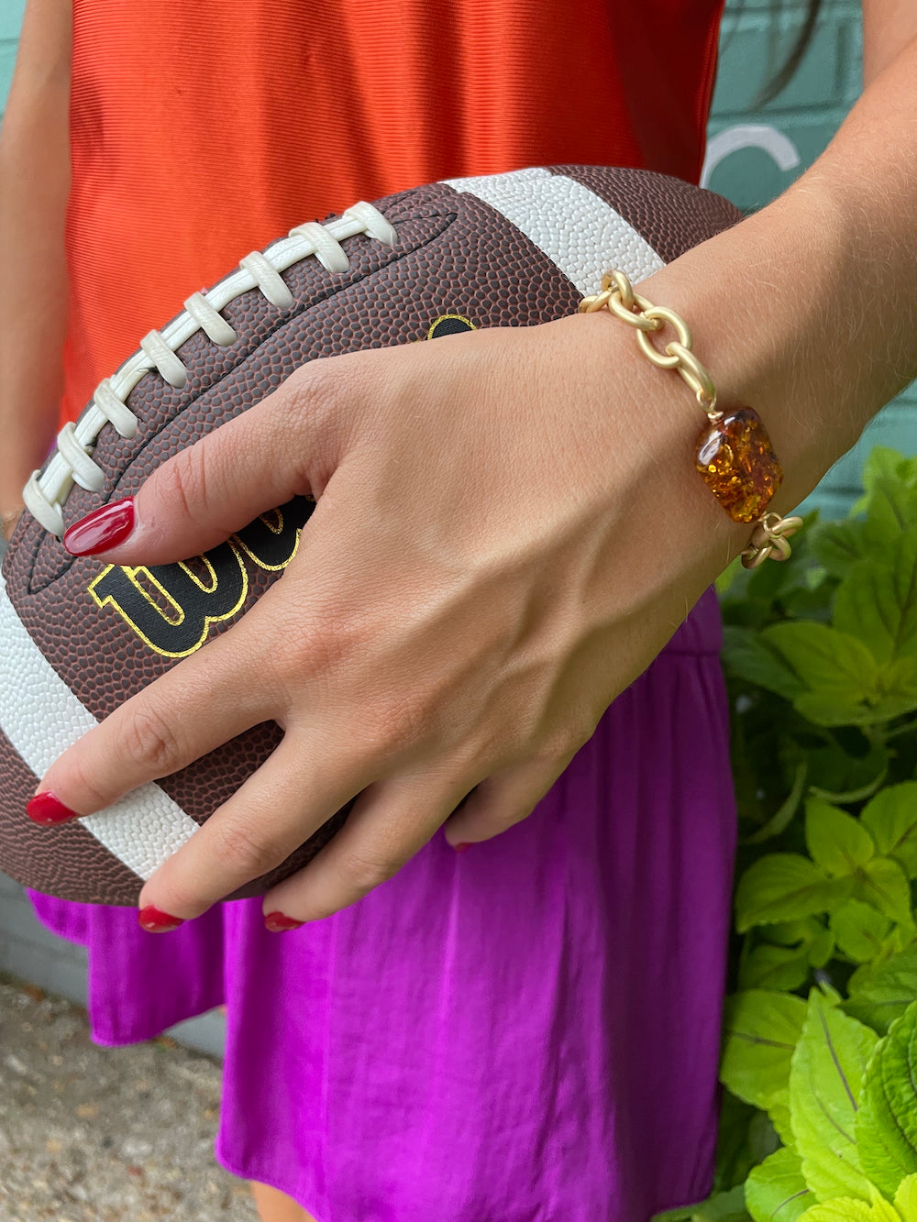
Query: Please tell me how long the amber stone bead is. I need it in metres.
Result: 0.022 m
Query: Need depth of the gold chain bracelet from the camera.
Options: 0.274 m | 0.174 m
Result: 0.274 m
Query: What length does the gold chain bracelet have?
Options: 0.139 m | 0.066 m
Result: 0.066 m
Query: Tell me how far into the scene the white football lacing sits, measured from the camera.
Options: 1.497 m | 0.311 m | 0.683 m
Result: 0.311 m
Query: What length does the white football lacing have?
Options: 0.102 m | 0.060 m
Result: 0.102 m
Query: Not the length, the width: how wide is the amber stone bead?
Options: 0.015 m | 0.029 m | 0.056 m
Result: 0.015 m
